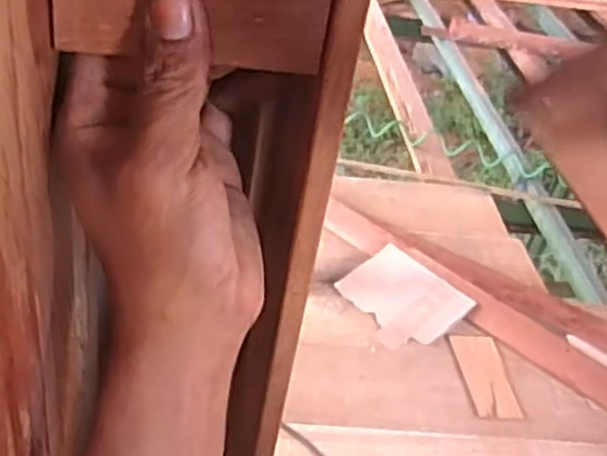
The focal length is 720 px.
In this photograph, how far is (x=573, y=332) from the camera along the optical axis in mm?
1343

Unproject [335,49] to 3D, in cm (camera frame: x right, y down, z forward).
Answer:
(1.1, -6.3, 25.9)

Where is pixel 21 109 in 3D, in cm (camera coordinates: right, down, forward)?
(-9.3, -3.9, 23.1)

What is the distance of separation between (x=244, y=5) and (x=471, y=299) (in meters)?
1.182

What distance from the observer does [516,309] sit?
1.388m

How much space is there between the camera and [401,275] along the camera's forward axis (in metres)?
1.436

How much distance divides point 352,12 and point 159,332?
13.1 centimetres

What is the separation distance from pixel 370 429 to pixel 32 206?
97.3 cm

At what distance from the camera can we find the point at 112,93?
0.860 feet

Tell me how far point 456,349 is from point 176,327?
3.651 feet

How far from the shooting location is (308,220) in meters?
0.302

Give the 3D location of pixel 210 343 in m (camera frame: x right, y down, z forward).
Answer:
(-0.036, 0.044, 0.272)

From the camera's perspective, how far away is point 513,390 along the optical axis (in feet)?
4.121

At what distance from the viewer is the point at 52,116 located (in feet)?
0.883

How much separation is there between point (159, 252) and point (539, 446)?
1058mm

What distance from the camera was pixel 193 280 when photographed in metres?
0.254

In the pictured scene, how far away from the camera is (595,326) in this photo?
4.386 ft
